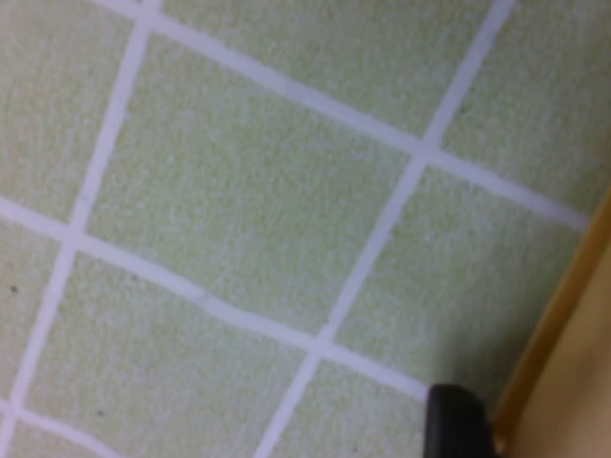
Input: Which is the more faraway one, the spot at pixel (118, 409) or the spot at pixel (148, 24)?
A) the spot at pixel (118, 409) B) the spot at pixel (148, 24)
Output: A
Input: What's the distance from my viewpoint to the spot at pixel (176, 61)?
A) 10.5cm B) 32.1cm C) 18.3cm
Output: A
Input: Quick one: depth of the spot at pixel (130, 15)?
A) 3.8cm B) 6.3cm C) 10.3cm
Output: C
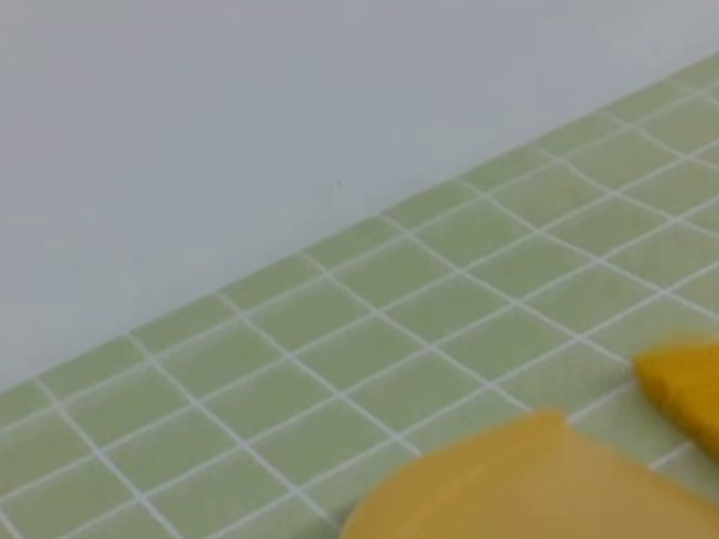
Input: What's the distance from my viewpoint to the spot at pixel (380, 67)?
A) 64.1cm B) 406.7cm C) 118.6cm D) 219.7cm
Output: A
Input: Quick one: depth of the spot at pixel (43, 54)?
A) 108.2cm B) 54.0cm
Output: B
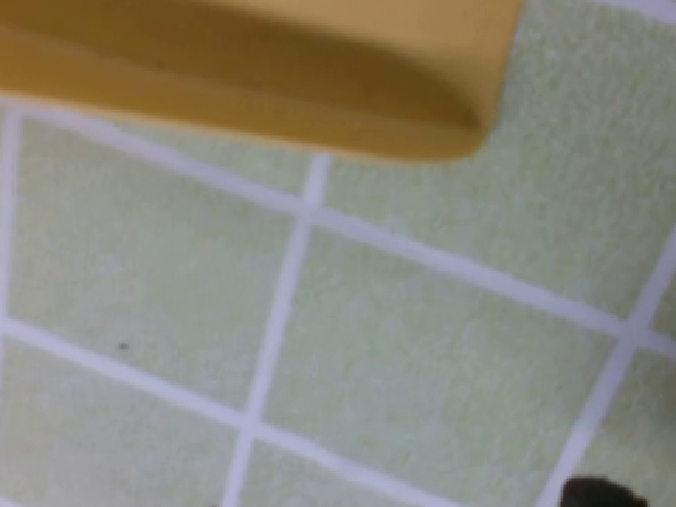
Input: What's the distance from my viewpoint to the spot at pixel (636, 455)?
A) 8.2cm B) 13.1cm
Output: B
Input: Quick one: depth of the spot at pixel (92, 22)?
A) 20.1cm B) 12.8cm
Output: B
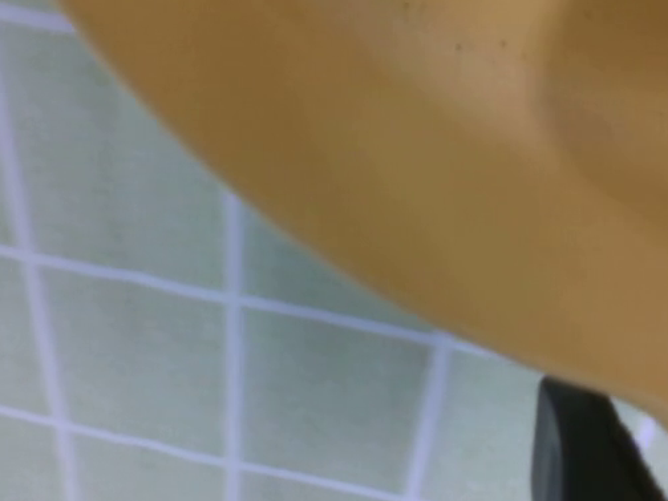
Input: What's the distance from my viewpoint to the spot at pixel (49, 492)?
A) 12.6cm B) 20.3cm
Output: B
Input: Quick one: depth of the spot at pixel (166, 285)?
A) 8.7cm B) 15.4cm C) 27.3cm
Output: B
